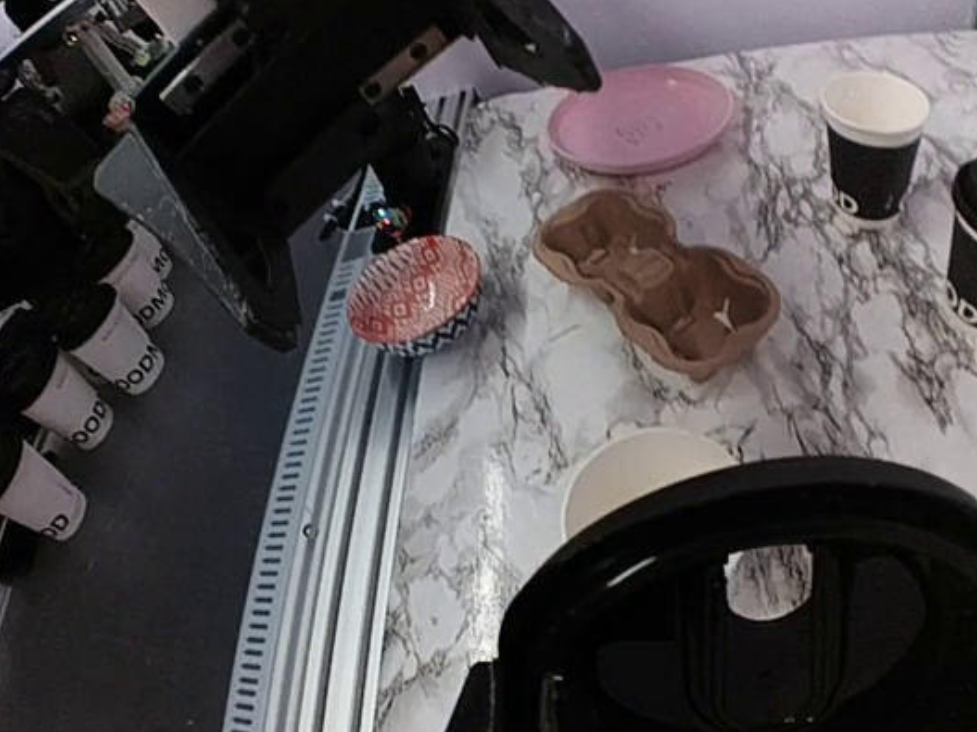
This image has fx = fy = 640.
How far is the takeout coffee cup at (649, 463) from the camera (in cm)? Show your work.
Real size: about 7.3 cm
Edge pixels: (564, 502), (704, 439)
Apparent size = sqrt((704 - 564)^2 + (502 - 439)^2) = 154 px
Depth = focal length * real size / apparent size = 640 * 7.3 / 154 = 30.3 cm
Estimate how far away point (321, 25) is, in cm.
15.9
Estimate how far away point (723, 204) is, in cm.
54.0
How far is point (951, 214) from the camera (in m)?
0.46
